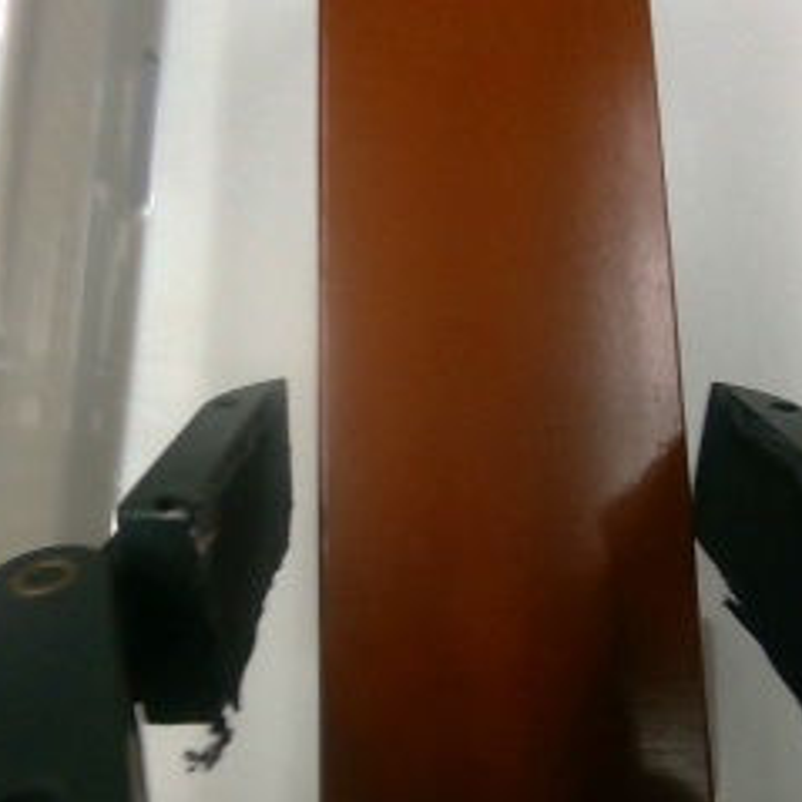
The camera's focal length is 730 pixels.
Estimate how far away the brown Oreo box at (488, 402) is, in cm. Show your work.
Physical size ≈ 4.2 cm
Edge pixels: (323, 402), (682, 402)
Size in pixels = 682 − 323 = 359 px
Distance from the camera = focal length × physical size / size in pixels = 730 × 4.2 / 359 = 8.5 cm
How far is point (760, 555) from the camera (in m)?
0.081
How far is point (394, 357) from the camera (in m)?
0.088
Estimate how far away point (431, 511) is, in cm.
9.1
